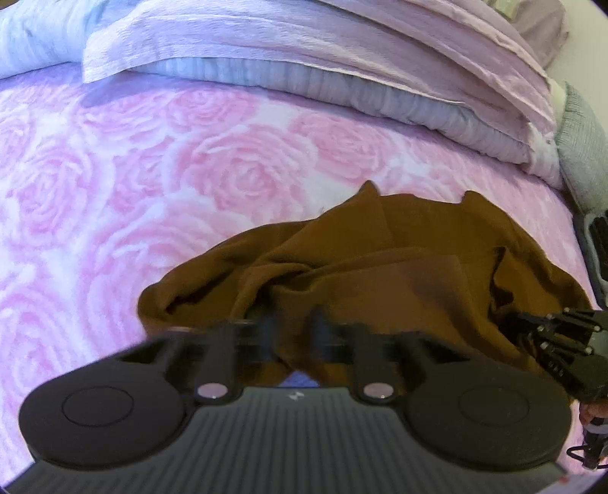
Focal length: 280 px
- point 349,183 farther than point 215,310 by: 5 inches
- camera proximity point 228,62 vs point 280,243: point 280,243
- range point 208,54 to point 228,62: 1 inch
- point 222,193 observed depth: 9 inches
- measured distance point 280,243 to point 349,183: 5 inches
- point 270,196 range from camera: 10 inches
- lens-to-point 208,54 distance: 11 inches
